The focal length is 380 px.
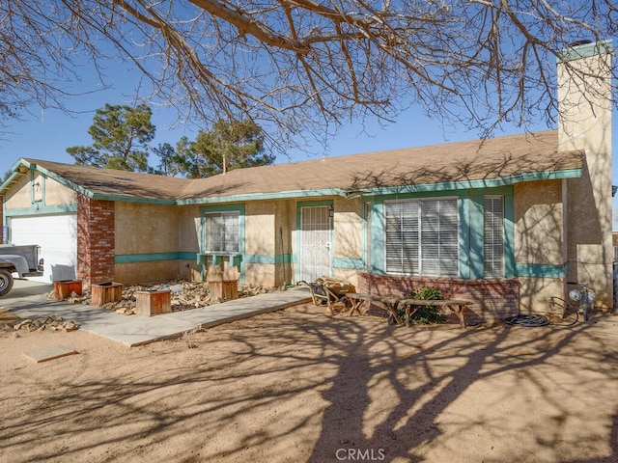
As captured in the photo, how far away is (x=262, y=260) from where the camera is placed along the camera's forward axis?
12.6m

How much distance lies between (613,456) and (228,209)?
1189 cm

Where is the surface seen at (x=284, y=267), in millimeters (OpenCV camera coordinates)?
(-812, 1194, 12586)

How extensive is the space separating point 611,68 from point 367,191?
5.91 meters

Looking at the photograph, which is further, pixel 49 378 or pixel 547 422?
pixel 49 378

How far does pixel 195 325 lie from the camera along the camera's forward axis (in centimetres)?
768

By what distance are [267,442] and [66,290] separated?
9563 millimetres

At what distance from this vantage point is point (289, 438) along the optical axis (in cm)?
368

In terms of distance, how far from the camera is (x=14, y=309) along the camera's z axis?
9.36 meters

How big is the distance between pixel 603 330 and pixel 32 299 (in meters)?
13.8

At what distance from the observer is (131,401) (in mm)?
4504

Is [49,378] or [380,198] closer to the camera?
[49,378]

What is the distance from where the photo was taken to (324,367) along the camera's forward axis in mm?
5652

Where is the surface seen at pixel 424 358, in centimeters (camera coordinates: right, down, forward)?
(181, 199, 600)

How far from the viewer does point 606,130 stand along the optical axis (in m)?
8.99

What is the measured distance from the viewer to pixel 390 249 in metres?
9.39

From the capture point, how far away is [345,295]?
9445 mm

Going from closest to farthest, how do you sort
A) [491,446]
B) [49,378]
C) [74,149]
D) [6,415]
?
[491,446] < [6,415] < [49,378] < [74,149]

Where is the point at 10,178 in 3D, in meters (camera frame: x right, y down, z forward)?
(-11.77, -2.07, 15.03)

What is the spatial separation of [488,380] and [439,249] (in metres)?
4.10

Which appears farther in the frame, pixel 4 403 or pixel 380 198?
pixel 380 198

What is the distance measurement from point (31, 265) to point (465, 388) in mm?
12536

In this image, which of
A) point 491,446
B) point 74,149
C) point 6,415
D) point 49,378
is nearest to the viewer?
point 491,446
